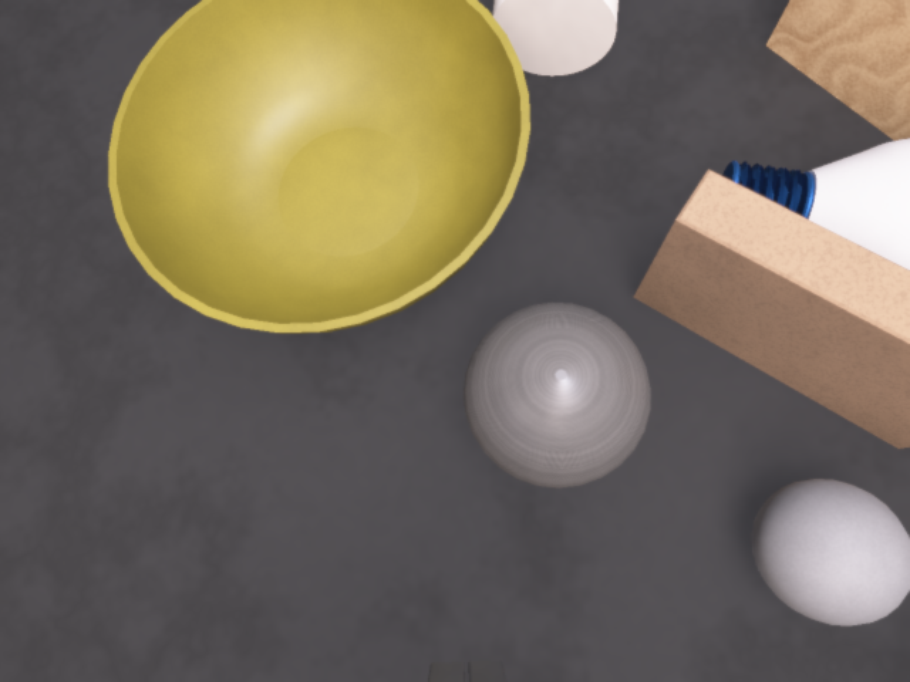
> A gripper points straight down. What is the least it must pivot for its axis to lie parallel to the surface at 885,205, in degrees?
53
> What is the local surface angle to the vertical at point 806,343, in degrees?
0
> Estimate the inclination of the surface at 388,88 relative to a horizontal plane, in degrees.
35
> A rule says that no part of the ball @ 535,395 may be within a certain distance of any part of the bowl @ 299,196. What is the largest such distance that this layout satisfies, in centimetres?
2.2
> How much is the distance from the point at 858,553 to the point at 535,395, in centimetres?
9.9
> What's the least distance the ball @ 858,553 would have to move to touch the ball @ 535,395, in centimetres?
4.4
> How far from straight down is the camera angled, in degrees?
16
